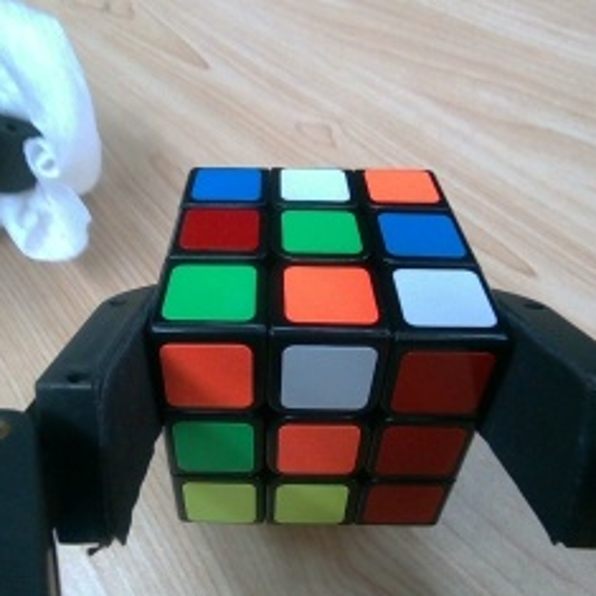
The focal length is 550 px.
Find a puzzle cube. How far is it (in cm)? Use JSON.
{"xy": [328, 336], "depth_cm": 7.6}
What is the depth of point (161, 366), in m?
0.080
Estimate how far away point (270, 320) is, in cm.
7.8
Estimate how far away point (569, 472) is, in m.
0.068
